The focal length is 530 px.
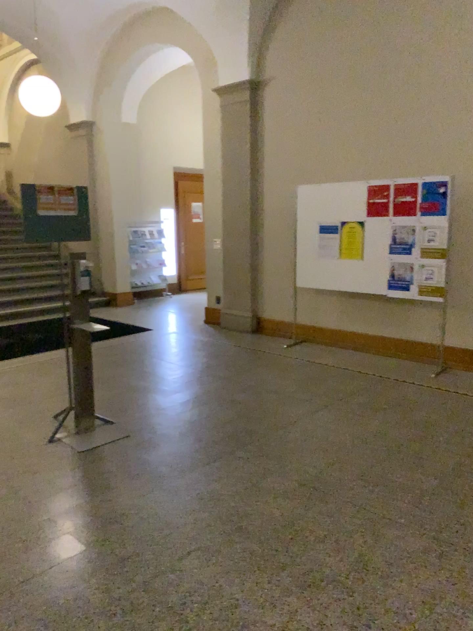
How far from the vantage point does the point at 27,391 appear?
476 cm

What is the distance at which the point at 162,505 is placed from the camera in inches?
114

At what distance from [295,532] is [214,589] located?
1.84 ft

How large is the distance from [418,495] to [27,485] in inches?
89.7

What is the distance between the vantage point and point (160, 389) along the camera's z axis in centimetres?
480

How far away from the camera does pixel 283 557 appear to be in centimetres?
244

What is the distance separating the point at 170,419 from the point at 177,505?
4.16 feet

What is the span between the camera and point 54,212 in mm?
3805

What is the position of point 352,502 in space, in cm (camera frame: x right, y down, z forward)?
(64, 107, 290)

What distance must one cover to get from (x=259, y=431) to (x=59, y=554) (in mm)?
1742

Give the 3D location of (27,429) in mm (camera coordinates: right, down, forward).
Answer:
(-1573, 908, 3969)

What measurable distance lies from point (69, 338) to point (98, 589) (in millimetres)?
2036

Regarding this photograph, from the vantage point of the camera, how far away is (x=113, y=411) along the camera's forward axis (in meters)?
4.26

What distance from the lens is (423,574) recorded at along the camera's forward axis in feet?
7.61

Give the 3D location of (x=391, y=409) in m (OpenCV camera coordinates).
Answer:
(1.27, 0.82, 4.27)

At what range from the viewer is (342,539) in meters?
2.57

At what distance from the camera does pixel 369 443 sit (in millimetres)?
3654
